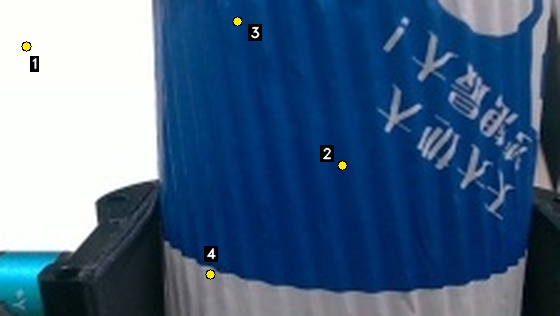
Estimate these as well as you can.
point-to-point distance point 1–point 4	374 mm
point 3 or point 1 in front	Point 3
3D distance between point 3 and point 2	21 mm
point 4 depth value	75 mm
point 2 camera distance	67 mm
